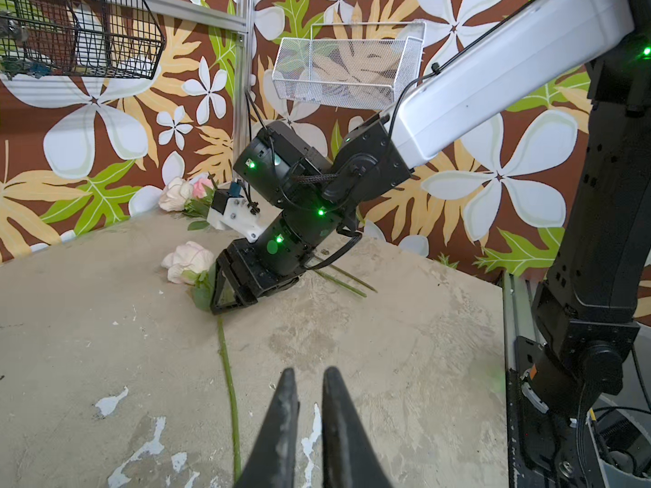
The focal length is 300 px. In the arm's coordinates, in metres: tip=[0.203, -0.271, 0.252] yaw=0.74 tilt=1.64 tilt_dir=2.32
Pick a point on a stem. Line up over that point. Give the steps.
Stem: pixel (222, 342)
Spot straight below the gripper: below the image
Gap right in the image ≈ -0.084 m
Gap up in the image ≈ 0.237 m
Image right, in the arm's axes = (cos(yaw), sin(yaw)) = (cos(0.74), sin(0.74)) = (0.738, 0.674)
Image up, in the arm's axes = (-sin(yaw), cos(yaw)) = (-0.674, 0.738)
Move = gap right × image right + gap up × image up = -0.084 × (0.738, 0.674) + 0.237 × (-0.674, 0.738) = (-0.222, 0.118) m
New position = tip + move = (0.203, -0.271) + (-0.222, 0.118) = (-0.019, -0.153) m
Length of the move = √((-0.222)² + 0.118²) = 0.251 m
Lined up already (within 0.02 m)? 0.251 ≥ 0.02, so no
